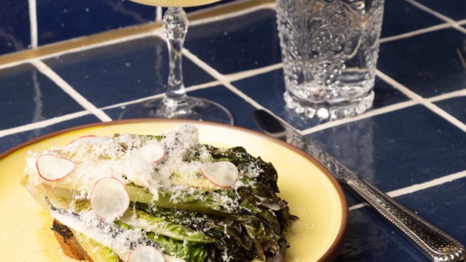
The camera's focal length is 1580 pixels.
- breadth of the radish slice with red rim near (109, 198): 2.6 centimetres
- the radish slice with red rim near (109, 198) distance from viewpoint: 96.2 centimetres
